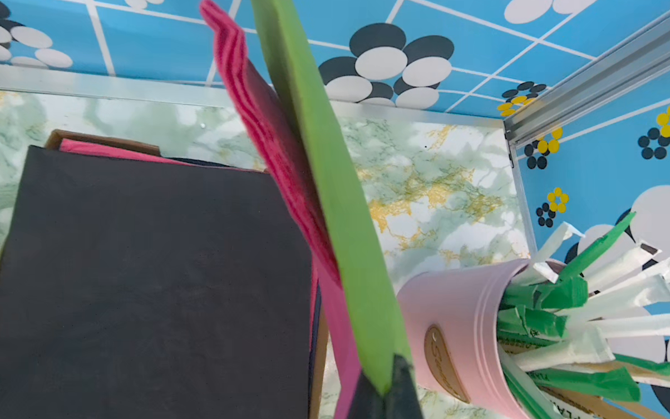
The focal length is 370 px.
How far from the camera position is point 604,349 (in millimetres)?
177

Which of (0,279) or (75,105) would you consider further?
(75,105)

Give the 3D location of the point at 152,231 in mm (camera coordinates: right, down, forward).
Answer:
(-124, 12, 280)

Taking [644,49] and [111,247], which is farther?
[644,49]

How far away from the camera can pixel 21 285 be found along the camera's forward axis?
0.817 feet

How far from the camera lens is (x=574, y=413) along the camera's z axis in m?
0.24

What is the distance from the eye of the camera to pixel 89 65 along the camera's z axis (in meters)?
0.35

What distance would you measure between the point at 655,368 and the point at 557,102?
13.34 inches

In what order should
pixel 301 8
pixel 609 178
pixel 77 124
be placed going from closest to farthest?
1. pixel 301 8
2. pixel 77 124
3. pixel 609 178

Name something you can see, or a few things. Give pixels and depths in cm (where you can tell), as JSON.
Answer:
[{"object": "green napkin", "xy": [317, 163], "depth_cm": 8.6}, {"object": "pink napkin", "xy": [255, 88]}]

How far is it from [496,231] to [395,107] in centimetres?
19.1

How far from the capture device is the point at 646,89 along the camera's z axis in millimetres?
361

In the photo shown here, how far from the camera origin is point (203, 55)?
35.0 centimetres

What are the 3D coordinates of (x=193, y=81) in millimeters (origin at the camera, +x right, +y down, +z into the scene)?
(-141, -125, 388)

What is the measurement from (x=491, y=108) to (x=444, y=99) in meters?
0.08

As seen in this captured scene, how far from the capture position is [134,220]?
0.28m

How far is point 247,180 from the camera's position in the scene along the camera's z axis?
0.31 meters

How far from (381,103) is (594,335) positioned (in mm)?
336
